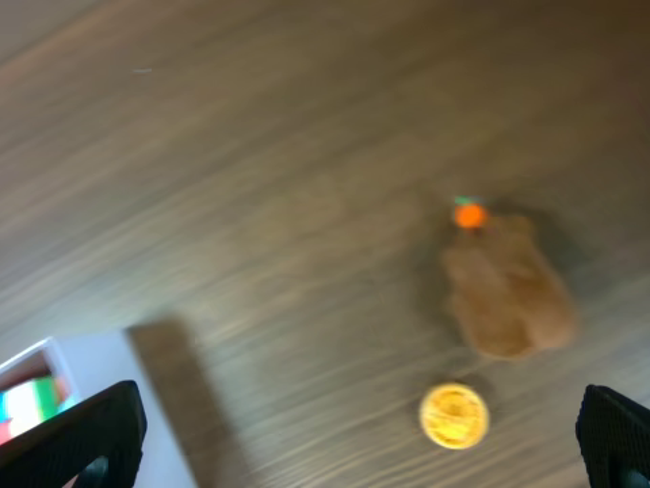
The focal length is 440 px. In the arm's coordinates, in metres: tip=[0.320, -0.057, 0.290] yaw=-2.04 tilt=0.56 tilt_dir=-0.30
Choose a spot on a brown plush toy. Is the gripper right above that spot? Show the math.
Brown plush toy: pixel (511, 304)
Going straight down, the gripper lands at: (400, 322)
Gap right in the image ≈ 0.078 m
Gap up in the image ≈ 0.018 m
Image right, in the arm's axes = (cos(yaw), sin(yaw)) = (cos(-2.04), sin(-2.04)) = (-0.452, -0.892)
Image up, in the arm's axes = (-sin(yaw), cos(yaw)) = (0.892, -0.452)
Move = gap right × image right + gap up × image up = 0.078 × (-0.452, -0.892) + 0.018 × (0.892, -0.452) = (-0.019, -0.078) m
Goal = tip + move = (0.320, -0.057) + (-0.019, -0.078) = (0.301, -0.135) m
Length of the move = √((-0.019)² + (-0.078)²) = 0.080 m
Lined up (within 0.02 m)? 0.080 ≥ 0.02, so no
